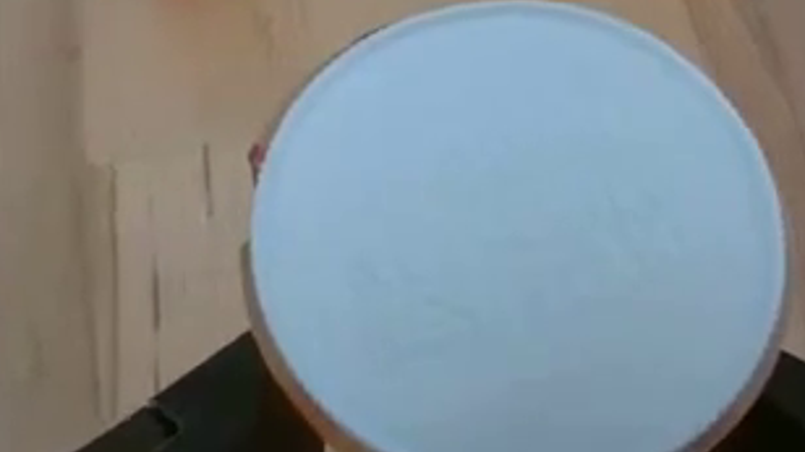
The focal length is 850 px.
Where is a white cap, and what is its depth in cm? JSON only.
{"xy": [518, 220], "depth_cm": 6.9}
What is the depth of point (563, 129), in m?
0.073
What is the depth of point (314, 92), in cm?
7.4
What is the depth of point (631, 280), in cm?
6.8
